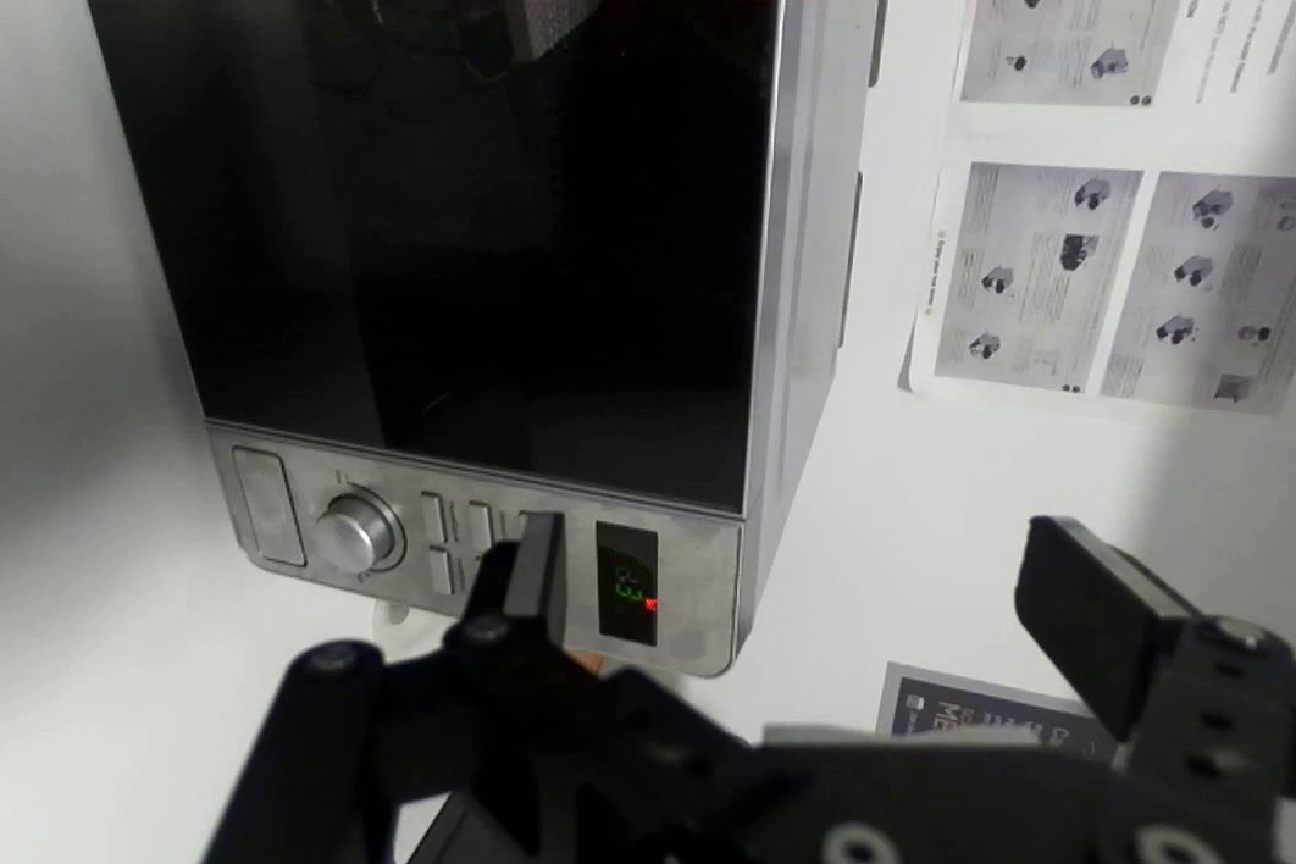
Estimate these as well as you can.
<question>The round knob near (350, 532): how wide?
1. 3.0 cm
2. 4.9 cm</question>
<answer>1</answer>
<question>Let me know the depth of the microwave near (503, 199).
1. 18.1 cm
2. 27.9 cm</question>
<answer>2</answer>
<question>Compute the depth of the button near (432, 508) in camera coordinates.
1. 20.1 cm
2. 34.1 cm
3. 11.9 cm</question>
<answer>2</answer>
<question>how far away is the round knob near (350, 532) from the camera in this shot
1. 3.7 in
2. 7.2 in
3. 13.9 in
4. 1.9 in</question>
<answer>3</answer>
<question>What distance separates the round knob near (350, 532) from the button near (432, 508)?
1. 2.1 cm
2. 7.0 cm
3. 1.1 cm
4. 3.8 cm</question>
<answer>4</answer>
